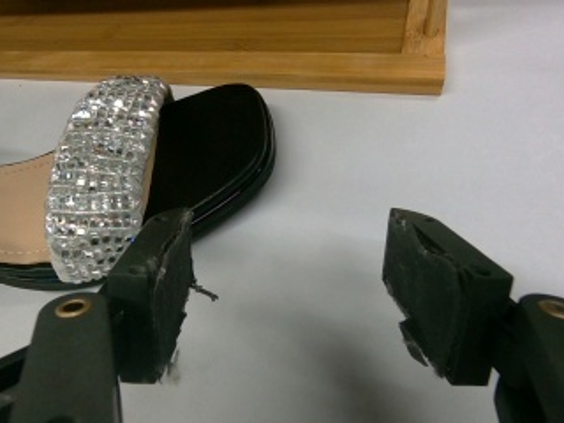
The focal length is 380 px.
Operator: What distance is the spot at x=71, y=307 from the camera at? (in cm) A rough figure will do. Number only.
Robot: 6
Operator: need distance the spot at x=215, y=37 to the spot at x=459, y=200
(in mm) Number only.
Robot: 177
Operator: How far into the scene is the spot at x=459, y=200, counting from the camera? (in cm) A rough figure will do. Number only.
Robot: 15
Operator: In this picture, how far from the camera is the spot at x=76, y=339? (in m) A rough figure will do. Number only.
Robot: 0.06
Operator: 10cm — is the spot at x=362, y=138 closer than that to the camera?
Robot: no
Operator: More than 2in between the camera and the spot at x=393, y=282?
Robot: yes
